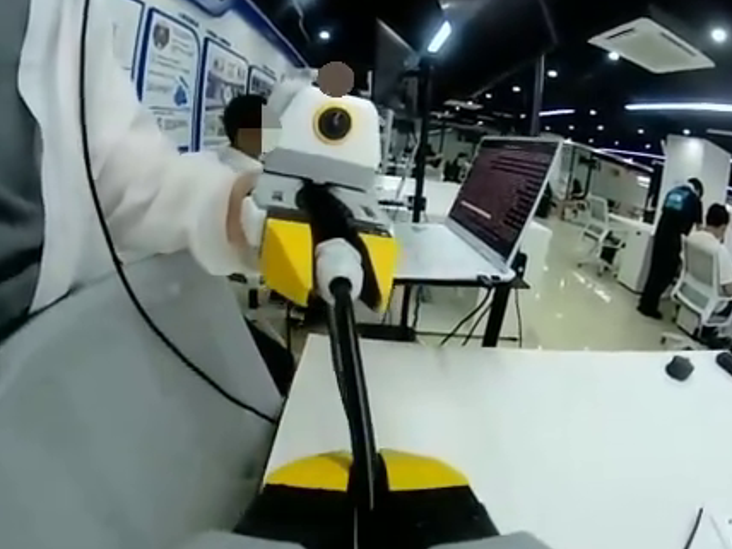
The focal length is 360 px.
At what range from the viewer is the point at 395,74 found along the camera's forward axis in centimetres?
142.7

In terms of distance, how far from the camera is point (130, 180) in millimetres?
291

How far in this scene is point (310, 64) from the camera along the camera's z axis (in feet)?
14.597

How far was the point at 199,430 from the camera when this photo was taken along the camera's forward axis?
12.33 inches

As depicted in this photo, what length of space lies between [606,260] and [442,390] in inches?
177.69

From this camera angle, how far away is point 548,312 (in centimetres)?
275.5

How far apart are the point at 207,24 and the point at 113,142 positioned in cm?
276.1

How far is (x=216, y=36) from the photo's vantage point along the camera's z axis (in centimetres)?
227.9

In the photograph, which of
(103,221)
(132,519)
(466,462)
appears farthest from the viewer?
(466,462)

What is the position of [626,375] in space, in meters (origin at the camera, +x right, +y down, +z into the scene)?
(0.515, 0.193, 0.556)

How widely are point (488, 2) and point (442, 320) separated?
1.973m

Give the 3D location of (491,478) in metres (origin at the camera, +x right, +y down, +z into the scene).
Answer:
(0.146, 0.235, 0.353)

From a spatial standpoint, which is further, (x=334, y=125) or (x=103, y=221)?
(x=103, y=221)

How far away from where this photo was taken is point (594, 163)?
15.964 feet

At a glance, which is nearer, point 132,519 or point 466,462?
point 132,519

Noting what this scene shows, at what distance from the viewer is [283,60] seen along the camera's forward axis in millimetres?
3866

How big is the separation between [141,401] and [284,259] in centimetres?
22.7

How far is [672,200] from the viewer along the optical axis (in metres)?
2.407

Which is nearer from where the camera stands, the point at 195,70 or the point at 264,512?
the point at 264,512

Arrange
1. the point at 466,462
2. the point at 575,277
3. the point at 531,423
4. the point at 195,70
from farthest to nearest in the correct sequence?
the point at 575,277 → the point at 195,70 → the point at 531,423 → the point at 466,462

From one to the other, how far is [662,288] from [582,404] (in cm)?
328.4

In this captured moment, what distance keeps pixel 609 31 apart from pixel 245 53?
3323 mm

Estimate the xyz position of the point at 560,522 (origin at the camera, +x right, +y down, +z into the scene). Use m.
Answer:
(0.211, 0.267, 0.281)
